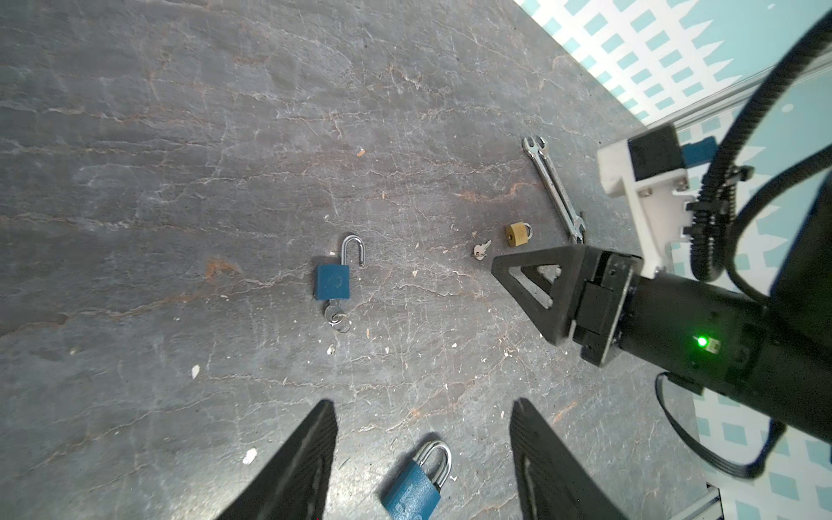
If this photo were converted to a disparity image with closer points shown lighter, which would be lighter, the brass padlock located at (x=518, y=232) or the blue padlock located at (x=411, y=501)? The blue padlock.
Would a depth camera at this viewpoint give the brass padlock located at (x=518, y=232) a lesser depth reading than the blue padlock located at (x=411, y=501)? No.
